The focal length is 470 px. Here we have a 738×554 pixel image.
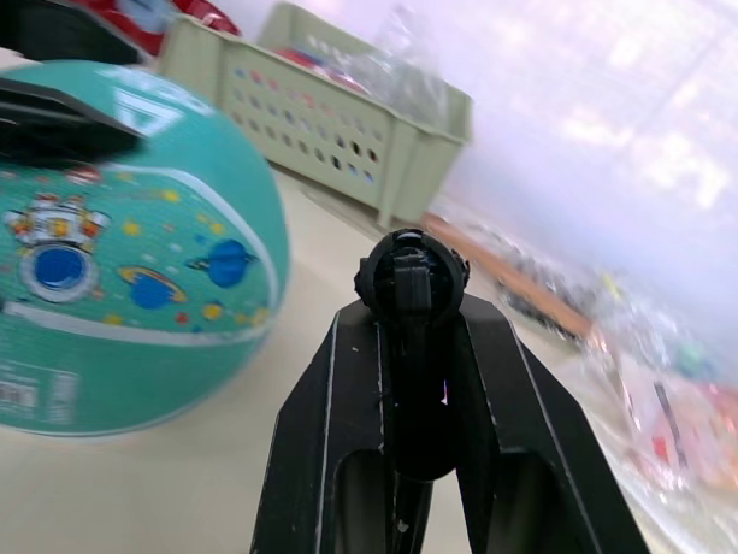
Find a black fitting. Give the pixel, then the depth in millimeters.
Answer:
(411, 282), 78 millimeters

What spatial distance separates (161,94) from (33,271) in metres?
0.09

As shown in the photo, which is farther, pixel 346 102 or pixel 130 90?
pixel 346 102

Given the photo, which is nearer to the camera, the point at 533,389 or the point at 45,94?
the point at 533,389

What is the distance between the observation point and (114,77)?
0.608 ft

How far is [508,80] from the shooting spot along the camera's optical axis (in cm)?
64.1

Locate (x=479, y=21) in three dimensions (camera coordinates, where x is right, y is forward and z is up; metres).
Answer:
(0.148, 0.626, 0.342)

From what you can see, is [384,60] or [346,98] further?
[384,60]

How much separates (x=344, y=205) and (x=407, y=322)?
1.345ft

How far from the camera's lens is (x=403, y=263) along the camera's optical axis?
0.266 feet

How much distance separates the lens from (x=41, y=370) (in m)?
0.16

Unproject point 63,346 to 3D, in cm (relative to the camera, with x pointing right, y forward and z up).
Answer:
(-10.4, 15.7, -2.3)

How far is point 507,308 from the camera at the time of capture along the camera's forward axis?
519mm

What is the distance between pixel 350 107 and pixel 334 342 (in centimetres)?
38.6

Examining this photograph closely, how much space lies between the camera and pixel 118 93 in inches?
7.09

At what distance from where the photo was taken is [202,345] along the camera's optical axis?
7.34 inches

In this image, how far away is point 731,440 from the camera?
0.51 metres

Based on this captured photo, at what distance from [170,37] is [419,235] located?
43.5 centimetres
